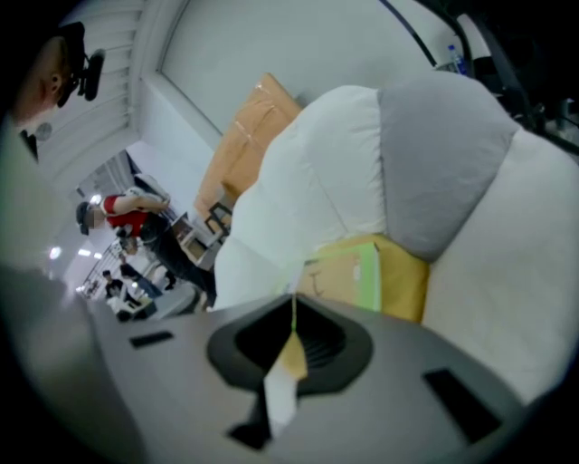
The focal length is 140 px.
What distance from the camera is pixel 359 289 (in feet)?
0.593

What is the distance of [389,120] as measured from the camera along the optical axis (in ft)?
0.579

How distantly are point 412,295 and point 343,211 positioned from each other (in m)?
0.243

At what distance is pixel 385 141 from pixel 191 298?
396 millimetres

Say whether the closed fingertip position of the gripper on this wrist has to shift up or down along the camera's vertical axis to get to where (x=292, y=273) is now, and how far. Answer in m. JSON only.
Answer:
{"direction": "down", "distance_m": 0.061}

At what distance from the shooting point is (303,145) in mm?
337

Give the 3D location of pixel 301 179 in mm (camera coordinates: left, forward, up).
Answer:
(-24, 361, 129)

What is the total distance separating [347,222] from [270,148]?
33.6 centimetres

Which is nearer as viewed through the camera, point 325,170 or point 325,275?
point 325,275

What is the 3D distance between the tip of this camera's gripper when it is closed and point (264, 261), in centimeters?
35.2

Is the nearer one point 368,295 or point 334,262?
point 368,295

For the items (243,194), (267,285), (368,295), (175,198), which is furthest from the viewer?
(175,198)

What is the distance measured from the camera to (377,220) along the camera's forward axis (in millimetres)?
292

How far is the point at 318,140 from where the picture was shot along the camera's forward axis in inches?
11.45

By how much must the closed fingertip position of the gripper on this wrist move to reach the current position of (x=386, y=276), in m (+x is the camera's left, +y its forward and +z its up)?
(-0.171, 0.096, -0.034)

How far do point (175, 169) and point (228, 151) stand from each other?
126.3 centimetres

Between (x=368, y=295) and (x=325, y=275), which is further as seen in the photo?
(x=325, y=275)

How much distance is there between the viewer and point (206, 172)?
1.256 meters

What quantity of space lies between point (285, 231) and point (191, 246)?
95.93 inches

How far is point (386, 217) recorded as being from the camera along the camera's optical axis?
10.90 inches

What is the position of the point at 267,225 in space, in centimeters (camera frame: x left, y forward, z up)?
(8.5, 44.5, 0.6)

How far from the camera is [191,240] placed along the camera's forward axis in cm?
210.6

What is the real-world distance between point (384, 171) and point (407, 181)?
6.1 cm

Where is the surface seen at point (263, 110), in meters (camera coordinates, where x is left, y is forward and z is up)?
(0.185, 0.692, 0.736)

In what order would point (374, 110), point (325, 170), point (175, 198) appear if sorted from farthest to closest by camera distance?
point (175, 198) > point (325, 170) > point (374, 110)

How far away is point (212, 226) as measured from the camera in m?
1.381

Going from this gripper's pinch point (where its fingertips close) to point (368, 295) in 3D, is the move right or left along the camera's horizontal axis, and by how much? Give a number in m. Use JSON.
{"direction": "right", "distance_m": 0.113}
